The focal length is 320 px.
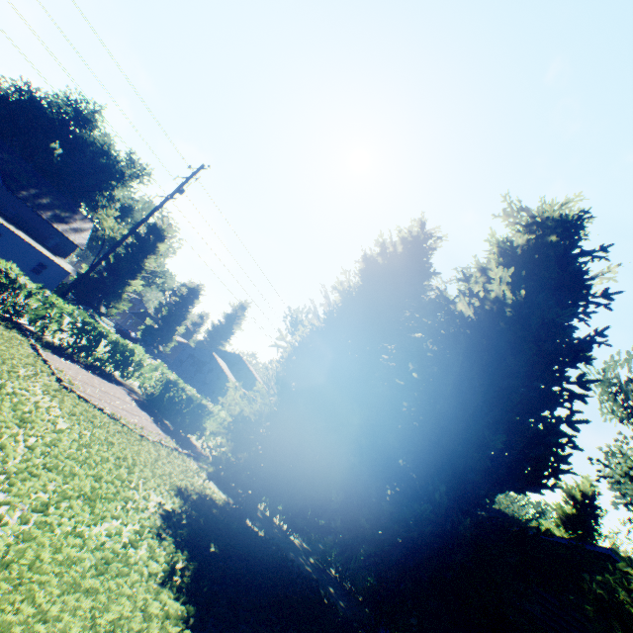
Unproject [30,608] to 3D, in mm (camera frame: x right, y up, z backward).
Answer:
(-2691, -2747, -2975)

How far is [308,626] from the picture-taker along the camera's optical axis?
593cm

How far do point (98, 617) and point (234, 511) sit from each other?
4.93 meters

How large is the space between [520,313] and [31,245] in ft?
156

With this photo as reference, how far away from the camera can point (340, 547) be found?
21.3ft

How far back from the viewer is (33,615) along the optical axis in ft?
9.77

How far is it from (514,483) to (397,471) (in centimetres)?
272

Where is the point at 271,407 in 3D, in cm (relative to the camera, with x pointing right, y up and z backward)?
(-159, -322, -1116)

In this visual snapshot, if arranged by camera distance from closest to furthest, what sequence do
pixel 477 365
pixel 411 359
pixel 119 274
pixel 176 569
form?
pixel 176 569 → pixel 477 365 → pixel 411 359 → pixel 119 274

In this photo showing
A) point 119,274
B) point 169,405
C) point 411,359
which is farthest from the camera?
point 119,274

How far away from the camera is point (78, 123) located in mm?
50250

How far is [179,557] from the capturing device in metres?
5.31

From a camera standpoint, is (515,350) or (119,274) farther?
(119,274)

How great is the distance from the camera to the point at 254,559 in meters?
7.20

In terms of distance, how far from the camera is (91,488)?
5500 mm

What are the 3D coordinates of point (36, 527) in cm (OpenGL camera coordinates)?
(-352, -265, -398)

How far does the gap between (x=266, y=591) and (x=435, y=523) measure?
11.7 feet

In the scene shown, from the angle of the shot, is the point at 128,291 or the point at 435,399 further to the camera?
the point at 128,291

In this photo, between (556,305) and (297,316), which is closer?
(556,305)

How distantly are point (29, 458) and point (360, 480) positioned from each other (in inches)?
280

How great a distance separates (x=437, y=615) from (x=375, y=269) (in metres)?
8.77

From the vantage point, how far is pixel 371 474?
7414 millimetres

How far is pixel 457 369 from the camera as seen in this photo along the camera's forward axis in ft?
23.7
